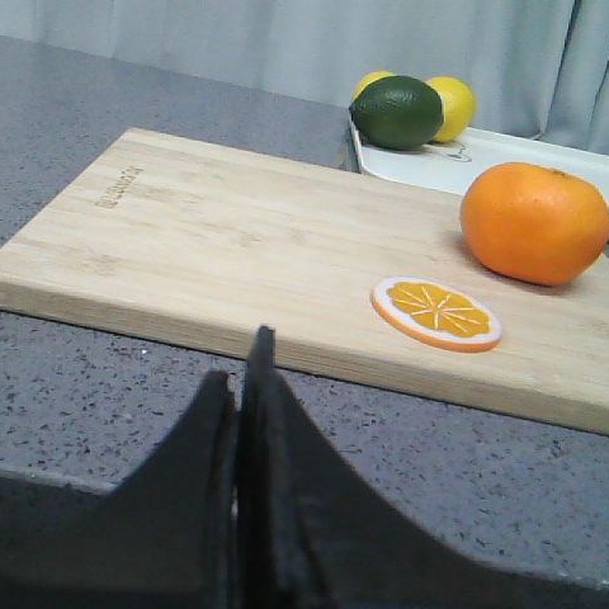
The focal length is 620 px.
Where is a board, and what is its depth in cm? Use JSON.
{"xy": [182, 241], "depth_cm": 30.8}
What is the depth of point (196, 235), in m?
0.32
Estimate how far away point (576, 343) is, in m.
0.29
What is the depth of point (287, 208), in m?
0.37
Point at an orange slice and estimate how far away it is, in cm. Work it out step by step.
Pixel: (430, 311)
Opposite edges: (372, 293), (500, 336)
Size in pixels = √((500 - 372)² + (336 - 293)²) = 135 px
Physical size ≈ 5.8 cm
Distance from the camera = focal length × physical size / size in pixels = 620 × 5.8 / 135 = 26.6 cm
